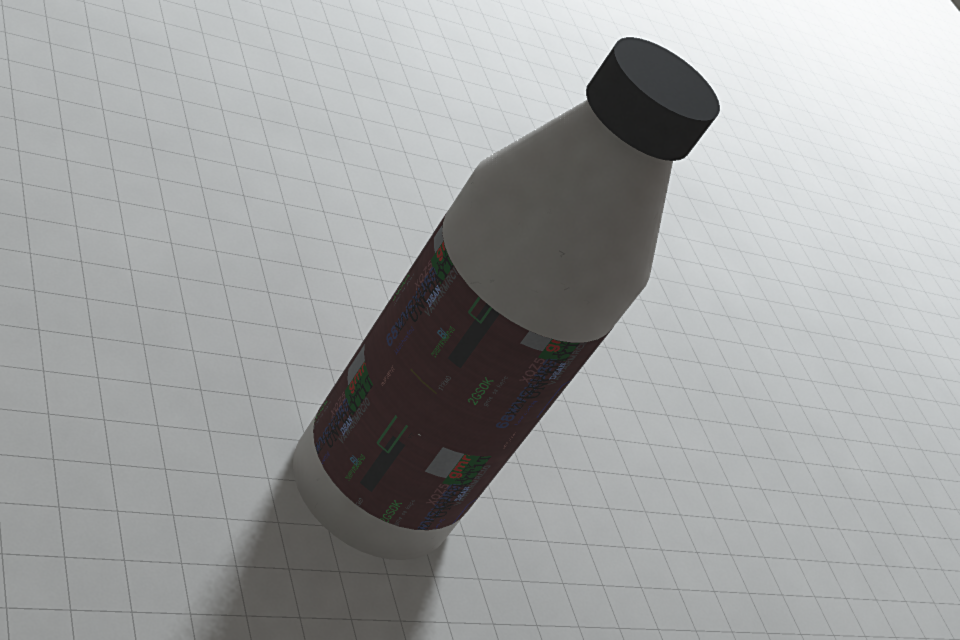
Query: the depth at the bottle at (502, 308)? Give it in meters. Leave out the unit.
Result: 0.360
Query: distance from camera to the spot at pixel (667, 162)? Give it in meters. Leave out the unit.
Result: 0.350
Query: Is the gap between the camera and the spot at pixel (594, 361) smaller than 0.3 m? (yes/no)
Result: No.
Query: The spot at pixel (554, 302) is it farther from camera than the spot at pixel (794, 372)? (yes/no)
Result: No.
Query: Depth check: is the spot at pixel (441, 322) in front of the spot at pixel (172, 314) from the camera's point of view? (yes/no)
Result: Yes.
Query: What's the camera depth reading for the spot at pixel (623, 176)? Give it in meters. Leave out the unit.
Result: 0.346
